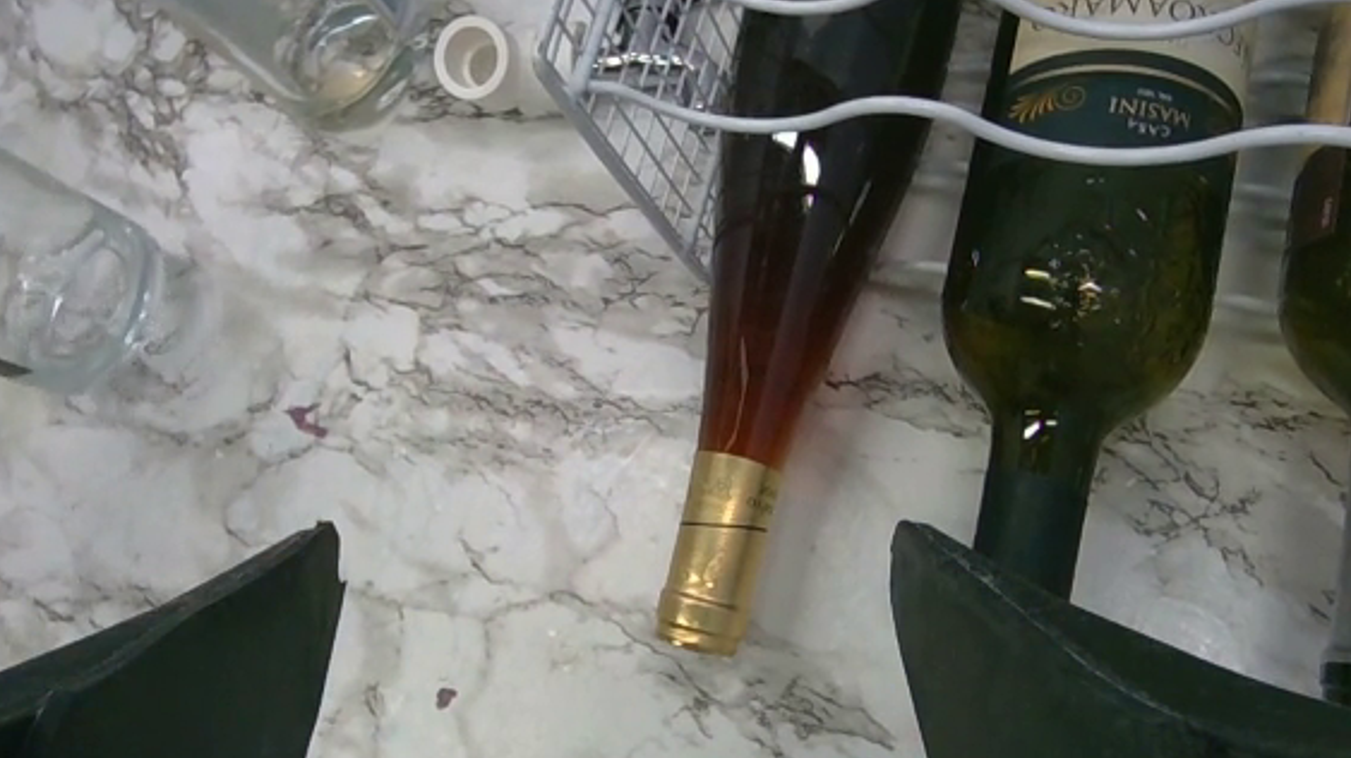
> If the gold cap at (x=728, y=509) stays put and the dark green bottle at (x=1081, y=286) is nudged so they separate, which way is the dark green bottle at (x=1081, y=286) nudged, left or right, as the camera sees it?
Right.
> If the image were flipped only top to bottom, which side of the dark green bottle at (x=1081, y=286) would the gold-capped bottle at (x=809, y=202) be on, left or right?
Left.
